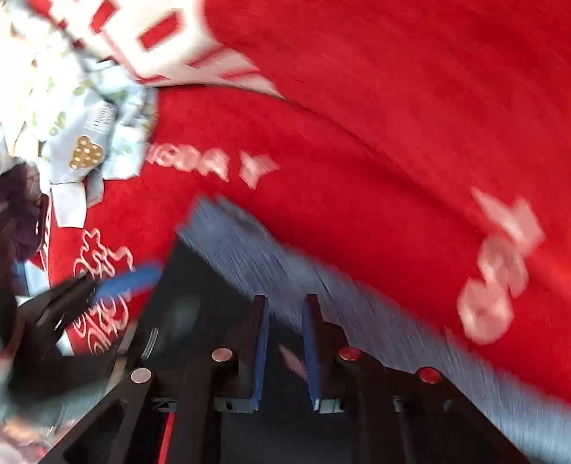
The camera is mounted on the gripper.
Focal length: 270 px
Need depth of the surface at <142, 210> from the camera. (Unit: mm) Approximately 269 mm.
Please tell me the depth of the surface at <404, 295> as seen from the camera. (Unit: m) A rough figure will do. I'd say 0.16 m.
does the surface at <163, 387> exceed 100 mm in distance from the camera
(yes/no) no
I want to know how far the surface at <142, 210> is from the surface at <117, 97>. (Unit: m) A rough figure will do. Roughly 0.16 m.
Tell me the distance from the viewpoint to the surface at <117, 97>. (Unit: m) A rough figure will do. Depth: 0.26 m.
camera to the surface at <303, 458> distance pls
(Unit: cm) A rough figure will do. Close to 14 cm.
